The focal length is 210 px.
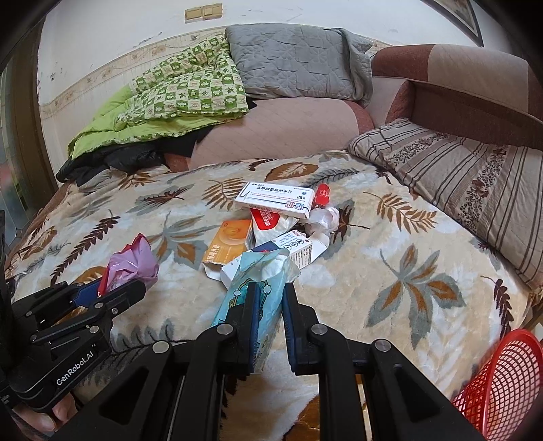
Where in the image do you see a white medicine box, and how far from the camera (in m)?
(277,200), 0.300 m

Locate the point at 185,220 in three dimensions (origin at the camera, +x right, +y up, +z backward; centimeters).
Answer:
(-15.1, 2.6, -35.8)

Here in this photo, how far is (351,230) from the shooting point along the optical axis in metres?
0.320

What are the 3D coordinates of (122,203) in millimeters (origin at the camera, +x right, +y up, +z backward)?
(-377, 81, -439)

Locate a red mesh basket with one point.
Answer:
[502, 383]

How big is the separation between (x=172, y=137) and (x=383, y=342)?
728 mm

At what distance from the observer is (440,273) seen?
0.216m

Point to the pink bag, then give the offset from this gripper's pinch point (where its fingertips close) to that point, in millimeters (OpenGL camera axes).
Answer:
(135, 261), offset (-114, 14, -22)

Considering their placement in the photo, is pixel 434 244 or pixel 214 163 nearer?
pixel 434 244

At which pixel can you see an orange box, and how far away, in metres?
[230,241], 0.278 metres

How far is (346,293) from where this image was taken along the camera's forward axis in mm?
222

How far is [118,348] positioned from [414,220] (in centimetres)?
49.8

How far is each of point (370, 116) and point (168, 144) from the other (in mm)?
788

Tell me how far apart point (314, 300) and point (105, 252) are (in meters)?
0.351

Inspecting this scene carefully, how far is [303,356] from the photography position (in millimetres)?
67

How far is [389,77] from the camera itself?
59.1cm

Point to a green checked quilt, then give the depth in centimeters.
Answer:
[176, 98], 51.6 centimeters

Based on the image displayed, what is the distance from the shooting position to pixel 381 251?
10.71 inches

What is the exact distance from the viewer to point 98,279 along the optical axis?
0.136m

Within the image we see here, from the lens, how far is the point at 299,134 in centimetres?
63.8

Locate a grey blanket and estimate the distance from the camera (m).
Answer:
(299, 61), 0.590 m

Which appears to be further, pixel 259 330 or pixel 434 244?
pixel 434 244

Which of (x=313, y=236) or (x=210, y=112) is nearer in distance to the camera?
(x=313, y=236)
